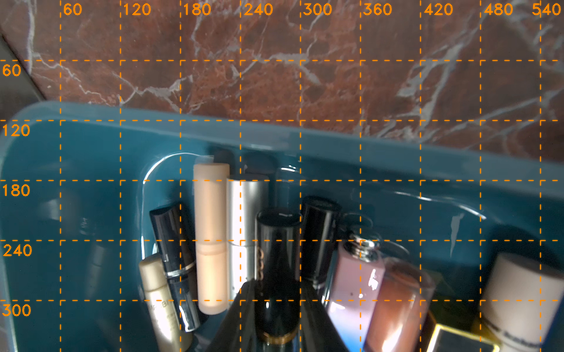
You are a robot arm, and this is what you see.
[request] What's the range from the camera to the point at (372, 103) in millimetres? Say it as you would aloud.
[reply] one hundred millimetres
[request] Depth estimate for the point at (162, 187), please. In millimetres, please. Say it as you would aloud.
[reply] one hundred thirty-seven millimetres
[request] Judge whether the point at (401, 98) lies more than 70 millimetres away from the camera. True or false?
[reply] true
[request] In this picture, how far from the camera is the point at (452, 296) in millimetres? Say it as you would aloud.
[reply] ninety-nine millimetres
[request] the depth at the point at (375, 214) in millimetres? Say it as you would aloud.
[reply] one hundred three millimetres
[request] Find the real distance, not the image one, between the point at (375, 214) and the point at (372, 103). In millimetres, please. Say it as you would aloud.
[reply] fifty-three millimetres
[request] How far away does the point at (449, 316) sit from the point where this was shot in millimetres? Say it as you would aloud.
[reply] eighty-nine millimetres
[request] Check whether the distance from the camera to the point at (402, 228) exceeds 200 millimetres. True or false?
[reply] false
